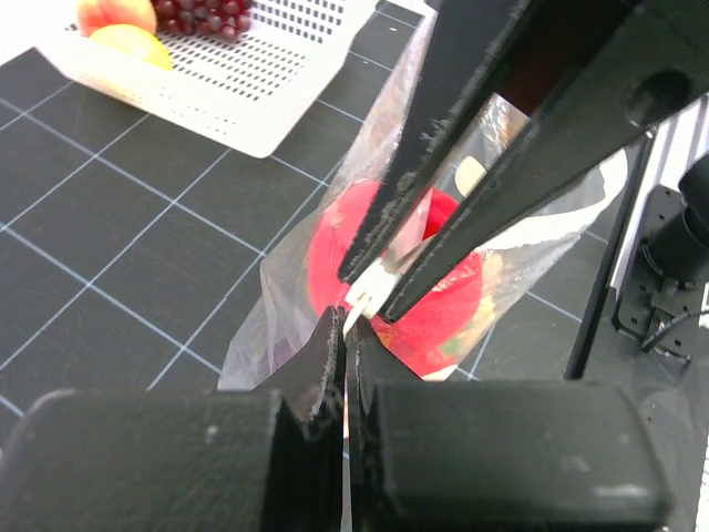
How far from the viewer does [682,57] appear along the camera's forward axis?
0.07 meters

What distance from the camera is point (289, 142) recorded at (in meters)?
0.48

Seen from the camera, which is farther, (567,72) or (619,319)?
(619,319)

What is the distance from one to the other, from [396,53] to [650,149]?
34.1cm

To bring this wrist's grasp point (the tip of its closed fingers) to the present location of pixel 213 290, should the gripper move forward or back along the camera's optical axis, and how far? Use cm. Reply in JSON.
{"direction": "forward", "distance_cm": 23.6}

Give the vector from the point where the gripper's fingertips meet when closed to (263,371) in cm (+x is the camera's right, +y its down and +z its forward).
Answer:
(-7.2, 6.6, 20.4)

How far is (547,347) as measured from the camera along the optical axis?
1.267 feet

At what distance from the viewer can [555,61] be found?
0.08m

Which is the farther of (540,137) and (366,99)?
(366,99)

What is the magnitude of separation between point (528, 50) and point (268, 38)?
1.827 feet

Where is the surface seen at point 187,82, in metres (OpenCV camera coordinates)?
(-0.143, -0.158, 0.366)

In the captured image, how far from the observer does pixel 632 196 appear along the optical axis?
485 mm

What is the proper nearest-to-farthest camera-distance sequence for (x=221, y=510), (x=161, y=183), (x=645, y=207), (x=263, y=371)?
(x=221, y=510) < (x=263, y=371) < (x=161, y=183) < (x=645, y=207)

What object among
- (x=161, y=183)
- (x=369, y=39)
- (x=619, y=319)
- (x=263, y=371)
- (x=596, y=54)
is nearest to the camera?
(x=596, y=54)

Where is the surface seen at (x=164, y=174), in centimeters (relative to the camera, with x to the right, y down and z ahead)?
(-19.6, -9.6, 44.5)

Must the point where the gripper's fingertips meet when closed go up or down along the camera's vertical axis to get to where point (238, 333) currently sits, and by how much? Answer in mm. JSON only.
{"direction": "down", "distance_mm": 36}

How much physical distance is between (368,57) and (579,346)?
1.419 feet

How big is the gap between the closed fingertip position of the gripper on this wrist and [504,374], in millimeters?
266

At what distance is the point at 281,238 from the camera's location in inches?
16.52

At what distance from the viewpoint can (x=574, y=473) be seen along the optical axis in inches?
1.19

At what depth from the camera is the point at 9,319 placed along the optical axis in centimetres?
35.7

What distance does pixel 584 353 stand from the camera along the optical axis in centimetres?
38.6

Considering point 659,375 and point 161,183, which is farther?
point 161,183

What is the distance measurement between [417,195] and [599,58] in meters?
0.04

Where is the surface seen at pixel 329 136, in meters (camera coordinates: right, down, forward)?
(-0.029, -0.148, 0.490)

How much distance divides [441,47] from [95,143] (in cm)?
48.2
